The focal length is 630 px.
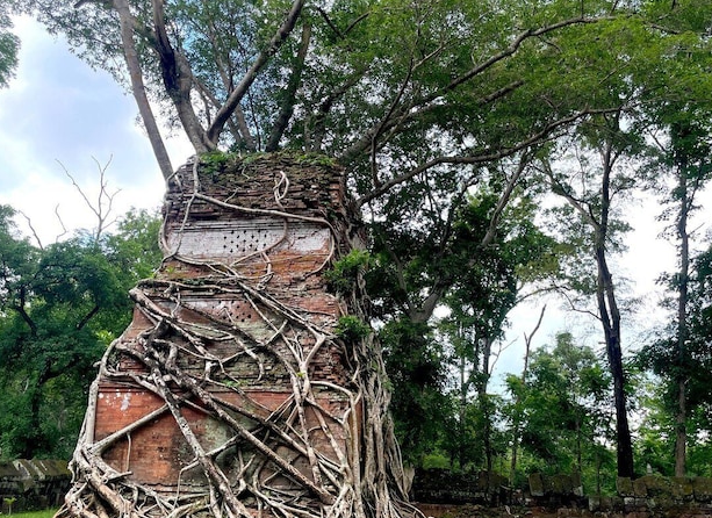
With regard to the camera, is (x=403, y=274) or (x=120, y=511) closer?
(x=120, y=511)

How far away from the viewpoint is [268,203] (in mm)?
9065

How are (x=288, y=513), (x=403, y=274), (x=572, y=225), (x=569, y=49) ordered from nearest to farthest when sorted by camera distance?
(x=288, y=513) → (x=569, y=49) → (x=403, y=274) → (x=572, y=225)

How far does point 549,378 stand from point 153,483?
11.1 m

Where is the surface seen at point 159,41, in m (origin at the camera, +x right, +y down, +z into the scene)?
(-3.73, -4.13, 11.89)

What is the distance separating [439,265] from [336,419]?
704cm

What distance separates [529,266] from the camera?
17.9 m

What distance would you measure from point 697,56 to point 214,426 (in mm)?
10958

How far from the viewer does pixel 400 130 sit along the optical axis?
42.5 ft

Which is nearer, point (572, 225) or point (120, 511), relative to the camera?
point (120, 511)

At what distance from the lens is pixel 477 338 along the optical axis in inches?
565

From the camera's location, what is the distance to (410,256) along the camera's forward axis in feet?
47.5

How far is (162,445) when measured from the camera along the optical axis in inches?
265

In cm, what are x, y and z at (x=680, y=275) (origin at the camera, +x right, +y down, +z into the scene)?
(690, 36, 1350)

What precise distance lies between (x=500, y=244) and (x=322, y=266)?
6757mm

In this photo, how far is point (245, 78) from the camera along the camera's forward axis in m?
11.2

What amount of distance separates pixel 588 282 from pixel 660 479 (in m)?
7.62

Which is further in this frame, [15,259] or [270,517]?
[15,259]

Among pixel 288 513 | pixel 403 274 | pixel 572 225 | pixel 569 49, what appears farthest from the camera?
pixel 572 225

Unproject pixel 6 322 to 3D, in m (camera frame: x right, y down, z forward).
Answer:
(-9.77, 1.77, 17.35)

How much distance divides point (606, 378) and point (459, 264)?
15.7 feet

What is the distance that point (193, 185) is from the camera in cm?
942

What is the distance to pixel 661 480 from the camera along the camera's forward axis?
10.0 m
